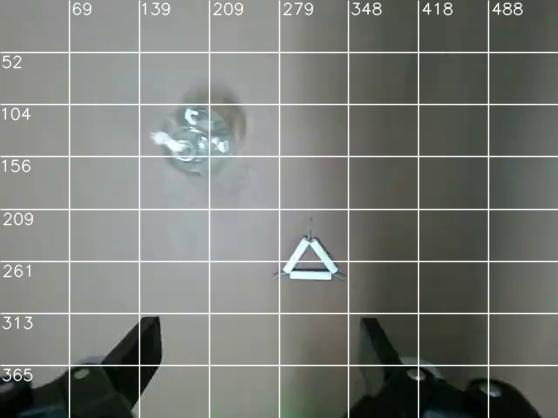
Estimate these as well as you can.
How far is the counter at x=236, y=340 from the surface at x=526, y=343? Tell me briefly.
About 43.5 centimetres apart.
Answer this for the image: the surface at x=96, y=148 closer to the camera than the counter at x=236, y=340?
Yes
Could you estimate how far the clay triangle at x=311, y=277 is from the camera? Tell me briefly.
Around 46.6 centimetres.
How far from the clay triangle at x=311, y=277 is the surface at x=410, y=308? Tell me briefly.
Straight line: 15.3 centimetres.
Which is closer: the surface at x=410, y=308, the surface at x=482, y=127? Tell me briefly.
That's the surface at x=482, y=127.
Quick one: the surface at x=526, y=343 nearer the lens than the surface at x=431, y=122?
No
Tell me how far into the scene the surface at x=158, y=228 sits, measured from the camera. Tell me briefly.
44.6 centimetres from the camera.
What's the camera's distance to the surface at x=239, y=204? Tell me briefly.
The surface at x=239, y=204 sits about 43.1 centimetres away.
